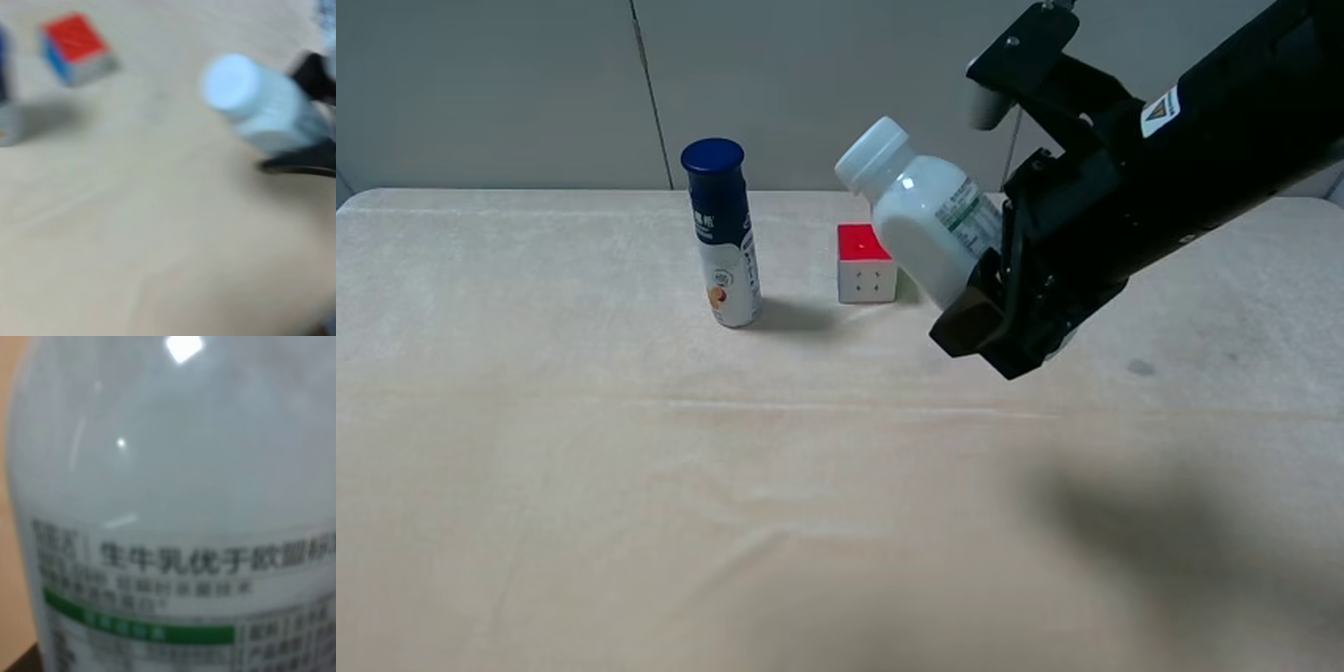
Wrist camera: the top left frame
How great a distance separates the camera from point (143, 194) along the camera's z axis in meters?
0.48

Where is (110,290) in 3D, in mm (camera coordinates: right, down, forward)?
(-60, 128, 443)

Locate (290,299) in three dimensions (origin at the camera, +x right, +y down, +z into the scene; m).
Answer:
(0.131, 0.141, 0.463)

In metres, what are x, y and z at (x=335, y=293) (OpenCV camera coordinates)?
(0.184, 0.138, 0.478)

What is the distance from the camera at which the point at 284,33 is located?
0.62 meters

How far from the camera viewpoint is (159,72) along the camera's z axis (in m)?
0.54

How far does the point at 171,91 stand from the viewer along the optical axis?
0.53m

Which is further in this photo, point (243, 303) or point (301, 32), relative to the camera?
point (301, 32)

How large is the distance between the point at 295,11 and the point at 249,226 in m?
0.35

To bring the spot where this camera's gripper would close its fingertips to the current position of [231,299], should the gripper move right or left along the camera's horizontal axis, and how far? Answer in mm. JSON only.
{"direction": "right", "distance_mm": 67}

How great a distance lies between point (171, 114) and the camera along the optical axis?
1.699 ft

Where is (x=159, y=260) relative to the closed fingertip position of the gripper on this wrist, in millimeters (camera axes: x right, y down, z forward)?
(-7, 68, 329)

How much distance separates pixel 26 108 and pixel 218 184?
238 millimetres

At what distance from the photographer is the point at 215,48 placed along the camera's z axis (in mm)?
576

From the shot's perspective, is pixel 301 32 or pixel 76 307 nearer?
pixel 76 307

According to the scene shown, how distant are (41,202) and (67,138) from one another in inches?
3.17

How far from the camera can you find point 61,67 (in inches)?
18.98

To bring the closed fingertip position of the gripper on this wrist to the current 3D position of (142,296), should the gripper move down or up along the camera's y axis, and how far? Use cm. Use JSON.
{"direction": "down", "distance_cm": 10.2}

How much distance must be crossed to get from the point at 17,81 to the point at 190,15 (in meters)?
0.25

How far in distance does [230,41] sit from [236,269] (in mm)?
310

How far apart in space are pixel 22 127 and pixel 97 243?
152 millimetres

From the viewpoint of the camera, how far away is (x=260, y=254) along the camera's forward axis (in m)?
0.47

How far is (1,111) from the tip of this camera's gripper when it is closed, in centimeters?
31.9

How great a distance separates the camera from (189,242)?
464 millimetres
